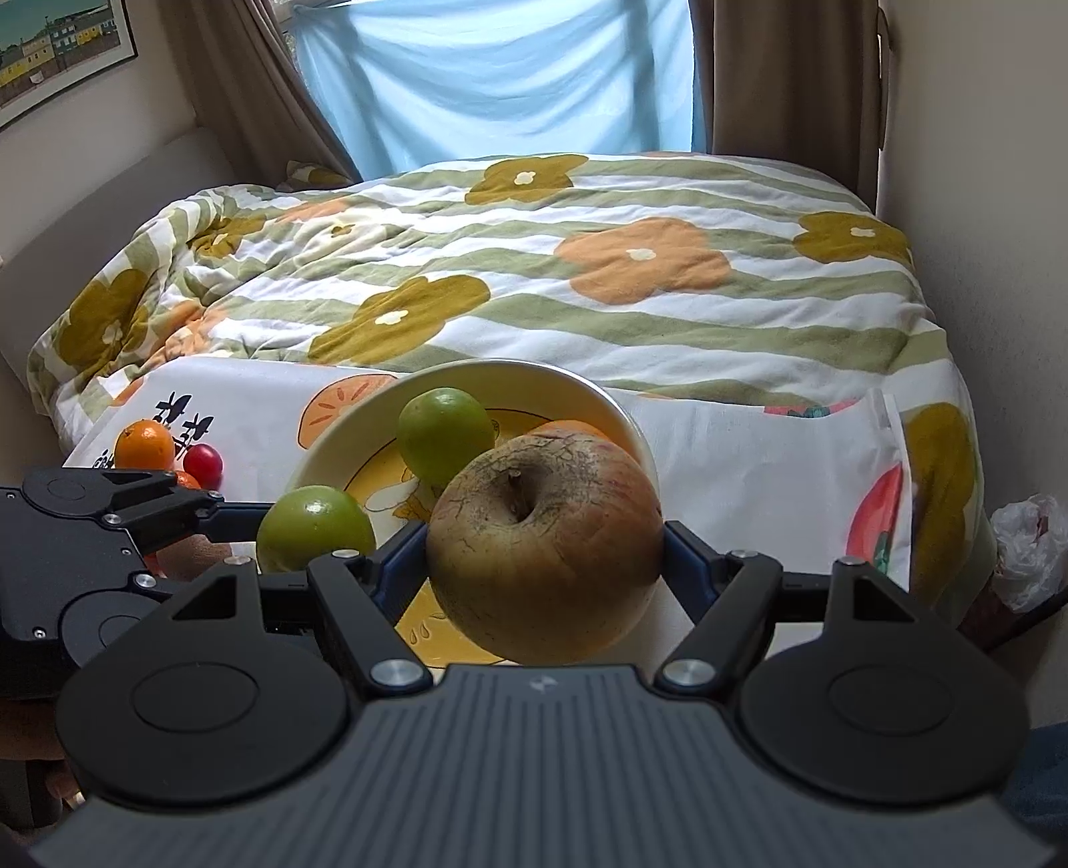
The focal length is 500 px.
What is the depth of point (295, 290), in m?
0.944
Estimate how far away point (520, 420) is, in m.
0.300
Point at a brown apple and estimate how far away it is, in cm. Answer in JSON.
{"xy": [545, 548], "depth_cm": 10.7}
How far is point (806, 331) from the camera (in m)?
0.582
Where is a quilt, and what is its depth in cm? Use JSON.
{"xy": [535, 281], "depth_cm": 75.8}
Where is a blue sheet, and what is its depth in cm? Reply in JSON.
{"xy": [508, 74], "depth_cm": 126.5}
